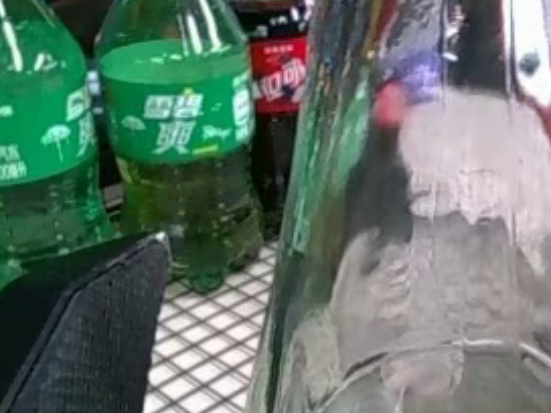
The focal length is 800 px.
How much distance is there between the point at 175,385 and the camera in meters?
0.296

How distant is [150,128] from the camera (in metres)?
0.321

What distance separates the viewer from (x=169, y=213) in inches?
13.41

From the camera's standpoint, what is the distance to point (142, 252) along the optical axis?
0.093 m

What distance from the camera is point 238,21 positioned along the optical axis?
33.2 cm

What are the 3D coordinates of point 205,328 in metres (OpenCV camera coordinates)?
(-0.028, 0.050, 0.332)

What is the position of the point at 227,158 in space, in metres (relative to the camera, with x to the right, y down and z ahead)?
(-0.019, -0.020, 0.335)

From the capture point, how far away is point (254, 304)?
34.9 centimetres

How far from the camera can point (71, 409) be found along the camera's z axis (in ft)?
0.241

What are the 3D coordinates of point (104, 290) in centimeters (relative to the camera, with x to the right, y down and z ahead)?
(-1.7, 0.8, 8.3)

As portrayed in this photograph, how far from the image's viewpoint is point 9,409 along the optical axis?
2.55 inches

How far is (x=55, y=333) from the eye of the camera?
0.238 ft
